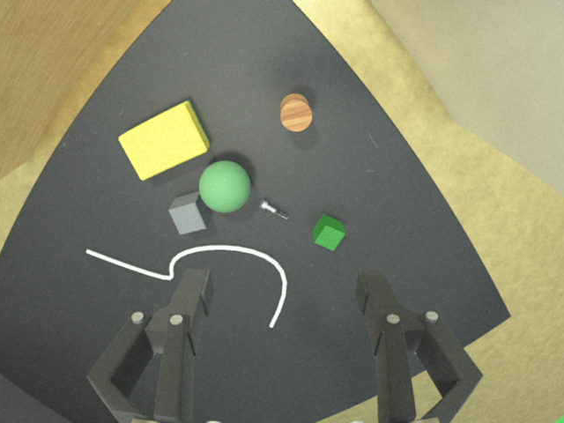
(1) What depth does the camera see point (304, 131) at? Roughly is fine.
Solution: roughly 38 cm
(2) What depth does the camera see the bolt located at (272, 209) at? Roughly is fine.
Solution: roughly 41 cm
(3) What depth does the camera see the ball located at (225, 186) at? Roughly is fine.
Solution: roughly 35 cm
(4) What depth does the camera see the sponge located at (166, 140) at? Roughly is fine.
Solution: roughly 35 cm
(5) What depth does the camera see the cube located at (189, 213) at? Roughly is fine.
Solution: roughly 39 cm
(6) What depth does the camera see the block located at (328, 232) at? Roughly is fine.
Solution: roughly 41 cm
